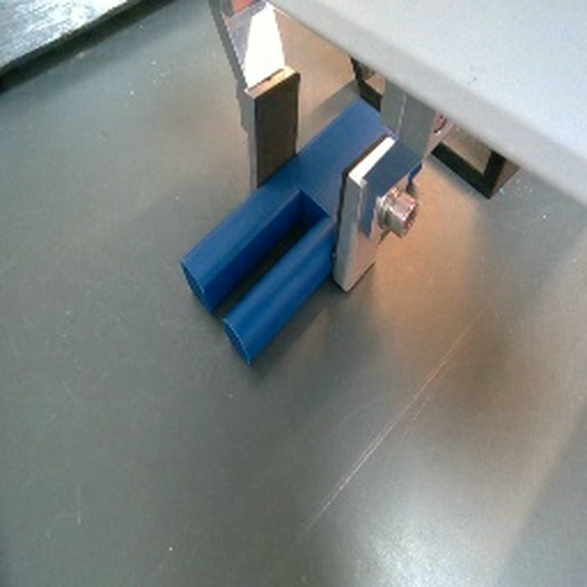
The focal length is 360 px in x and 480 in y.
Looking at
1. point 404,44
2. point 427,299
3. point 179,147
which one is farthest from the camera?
point 179,147

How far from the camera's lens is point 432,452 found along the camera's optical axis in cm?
11.3

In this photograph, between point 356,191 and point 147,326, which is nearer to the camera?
point 356,191

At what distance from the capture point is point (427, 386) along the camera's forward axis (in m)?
0.12

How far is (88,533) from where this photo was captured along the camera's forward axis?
0.11 meters

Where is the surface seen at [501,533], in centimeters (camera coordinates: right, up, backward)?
(6.2, -5.1, -10.2)

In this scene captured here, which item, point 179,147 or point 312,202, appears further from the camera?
point 179,147

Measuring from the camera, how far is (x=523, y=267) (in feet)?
0.46

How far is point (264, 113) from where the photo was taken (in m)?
0.14

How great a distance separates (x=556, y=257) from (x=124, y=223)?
0.597 feet

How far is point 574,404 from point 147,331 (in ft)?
0.49

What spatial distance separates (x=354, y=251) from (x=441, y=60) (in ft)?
0.22

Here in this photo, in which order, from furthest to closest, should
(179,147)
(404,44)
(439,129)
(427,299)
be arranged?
(179,147)
(427,299)
(439,129)
(404,44)

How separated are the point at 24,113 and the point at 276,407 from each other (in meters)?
0.20

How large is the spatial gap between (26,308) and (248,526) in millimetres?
113

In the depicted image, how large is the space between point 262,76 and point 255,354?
0.08 metres

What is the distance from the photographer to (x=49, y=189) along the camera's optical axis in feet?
0.57

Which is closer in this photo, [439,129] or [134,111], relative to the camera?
[439,129]

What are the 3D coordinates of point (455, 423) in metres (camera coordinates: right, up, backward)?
(0.055, -0.031, -0.116)

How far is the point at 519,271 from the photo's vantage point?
139 mm

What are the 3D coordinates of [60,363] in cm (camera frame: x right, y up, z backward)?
(-8.5, -1.9, -13.4)

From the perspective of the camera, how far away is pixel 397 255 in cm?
14.6

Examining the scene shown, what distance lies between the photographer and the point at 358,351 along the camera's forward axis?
129 millimetres
